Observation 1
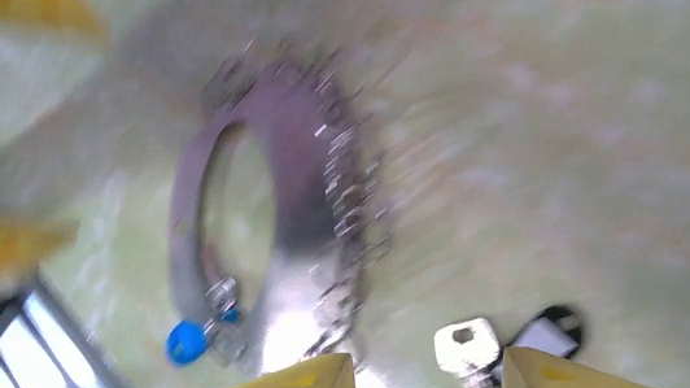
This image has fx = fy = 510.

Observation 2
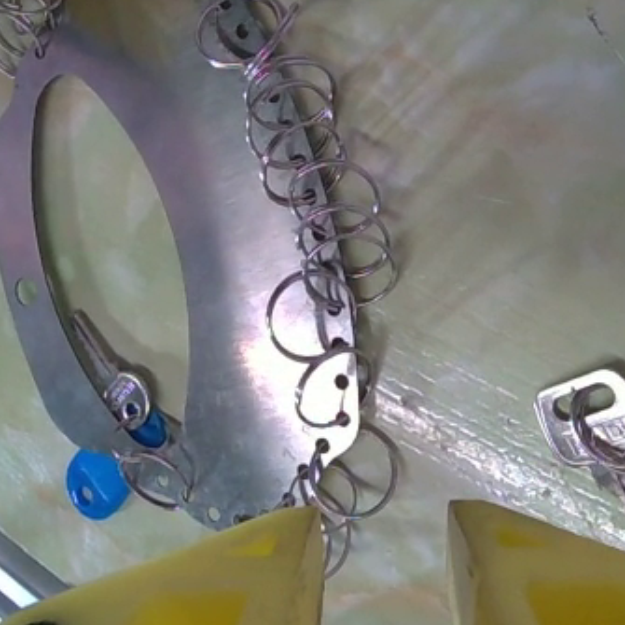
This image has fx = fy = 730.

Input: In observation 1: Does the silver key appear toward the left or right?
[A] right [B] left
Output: [A] right
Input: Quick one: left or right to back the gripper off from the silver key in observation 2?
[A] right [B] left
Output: [A] right
